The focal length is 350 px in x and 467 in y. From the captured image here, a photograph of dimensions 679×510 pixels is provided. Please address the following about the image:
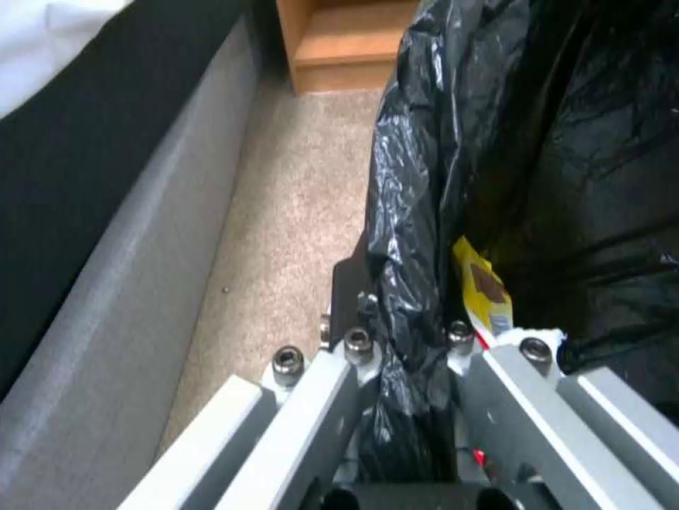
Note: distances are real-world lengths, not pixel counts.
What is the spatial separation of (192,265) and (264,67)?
508 mm

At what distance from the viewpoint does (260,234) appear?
607 millimetres

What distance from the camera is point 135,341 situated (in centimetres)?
40.0

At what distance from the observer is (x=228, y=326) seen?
52.6 centimetres

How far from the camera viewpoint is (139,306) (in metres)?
0.41

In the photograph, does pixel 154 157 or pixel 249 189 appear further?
pixel 249 189

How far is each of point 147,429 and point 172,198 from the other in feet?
0.74

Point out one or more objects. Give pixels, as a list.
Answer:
- yellow wrapper (481, 290)
- trash bin (538, 142)

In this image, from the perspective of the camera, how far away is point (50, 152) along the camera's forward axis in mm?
309

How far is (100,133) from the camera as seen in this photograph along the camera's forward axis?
1.174ft

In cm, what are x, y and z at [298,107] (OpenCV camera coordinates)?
(-8.6, -25.5, 78.7)

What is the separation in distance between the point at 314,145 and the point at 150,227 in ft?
1.23

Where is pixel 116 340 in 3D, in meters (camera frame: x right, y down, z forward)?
(-0.240, 0.069, 0.371)

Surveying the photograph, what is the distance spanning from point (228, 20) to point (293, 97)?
25.3 cm

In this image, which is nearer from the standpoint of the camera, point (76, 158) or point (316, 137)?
point (76, 158)

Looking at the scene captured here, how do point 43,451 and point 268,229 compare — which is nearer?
point 43,451

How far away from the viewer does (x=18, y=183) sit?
0.29m

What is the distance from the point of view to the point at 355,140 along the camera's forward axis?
70.0 centimetres
